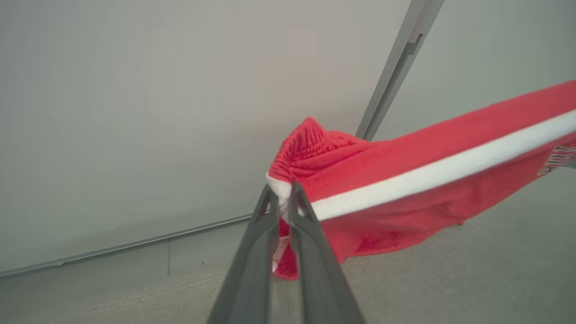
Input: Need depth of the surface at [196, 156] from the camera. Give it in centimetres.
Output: About 36.0 centimetres from the camera.
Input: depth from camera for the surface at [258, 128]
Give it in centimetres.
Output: Roughly 35.7 centimetres.
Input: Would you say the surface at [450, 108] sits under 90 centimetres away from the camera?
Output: yes
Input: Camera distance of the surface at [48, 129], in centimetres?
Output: Maybe 25.5 centimetres.
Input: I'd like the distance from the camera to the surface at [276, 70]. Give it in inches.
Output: Its depth is about 11.7 inches.
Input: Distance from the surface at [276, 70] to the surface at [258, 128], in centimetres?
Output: Approximately 9.9 centimetres.
